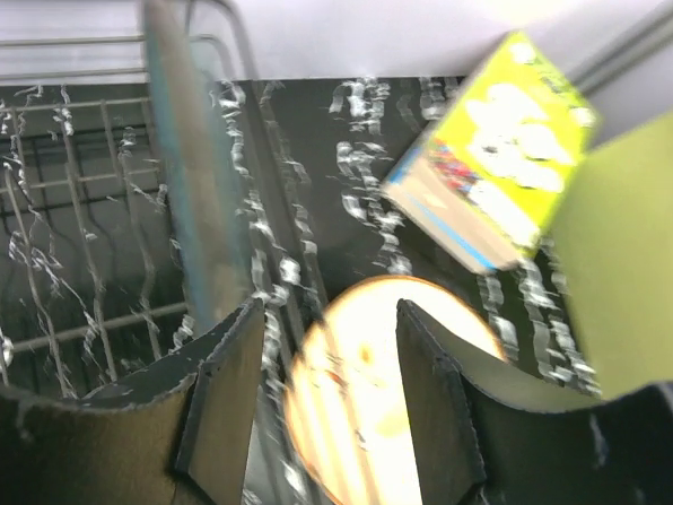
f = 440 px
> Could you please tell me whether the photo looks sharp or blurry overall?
The photo looks rather soft and blurry overall.
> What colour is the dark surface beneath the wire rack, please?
Black with white streaks
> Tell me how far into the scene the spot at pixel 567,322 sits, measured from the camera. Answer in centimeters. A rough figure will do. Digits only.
47
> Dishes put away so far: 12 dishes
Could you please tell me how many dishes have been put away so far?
So far, 12 dishes have been put away.
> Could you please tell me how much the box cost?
I can't tell what the box cost from a photo.
